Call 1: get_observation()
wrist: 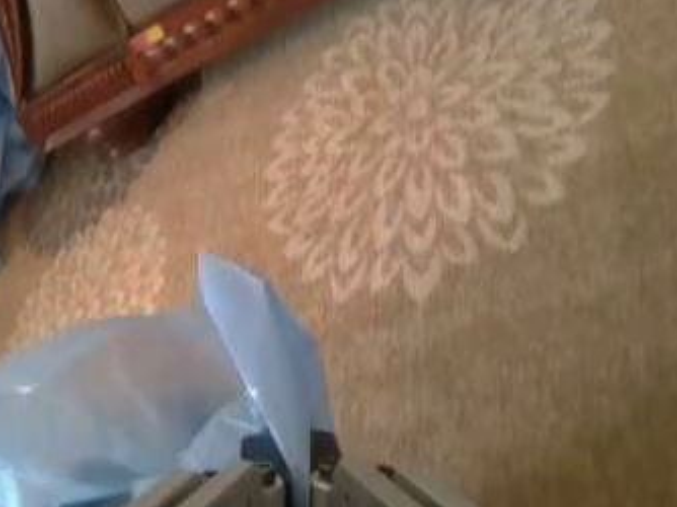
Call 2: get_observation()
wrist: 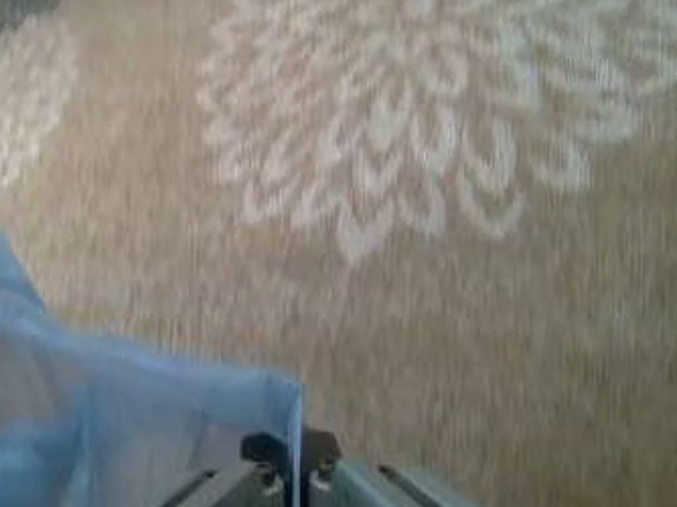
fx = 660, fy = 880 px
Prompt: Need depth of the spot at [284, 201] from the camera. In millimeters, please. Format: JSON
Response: {"estimate_mm": 537}

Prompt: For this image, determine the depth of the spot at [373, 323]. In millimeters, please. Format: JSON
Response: {"estimate_mm": 453}

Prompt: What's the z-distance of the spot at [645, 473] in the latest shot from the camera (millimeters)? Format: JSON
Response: {"estimate_mm": 363}

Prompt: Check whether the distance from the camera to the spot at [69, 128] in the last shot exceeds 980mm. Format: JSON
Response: {"estimate": false}

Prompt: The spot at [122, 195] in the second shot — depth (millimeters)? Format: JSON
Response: {"estimate_mm": 601}

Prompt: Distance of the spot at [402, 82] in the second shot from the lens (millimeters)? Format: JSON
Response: {"estimate_mm": 574}

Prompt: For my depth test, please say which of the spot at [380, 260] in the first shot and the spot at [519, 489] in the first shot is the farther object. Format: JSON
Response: {"estimate": "spot at [380, 260] in the first shot"}

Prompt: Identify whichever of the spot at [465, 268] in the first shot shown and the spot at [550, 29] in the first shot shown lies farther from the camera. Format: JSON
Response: {"estimate": "spot at [550, 29] in the first shot shown"}

